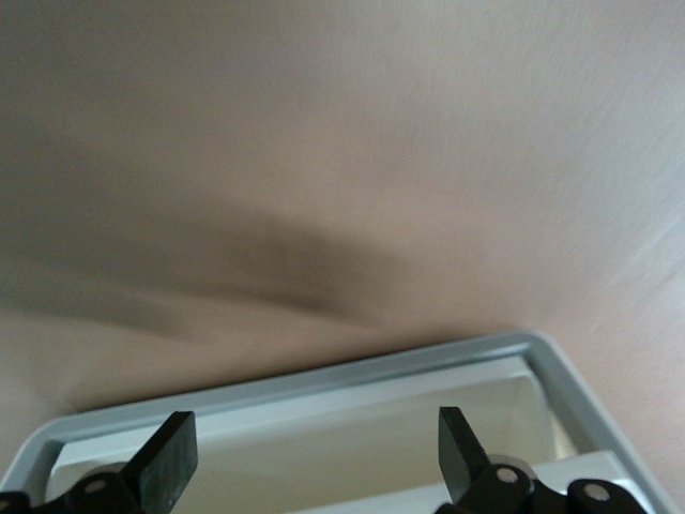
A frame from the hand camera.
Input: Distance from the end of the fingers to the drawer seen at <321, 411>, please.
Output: About 55 mm
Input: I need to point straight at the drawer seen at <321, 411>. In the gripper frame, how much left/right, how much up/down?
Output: 2 mm to the left and 21 mm down
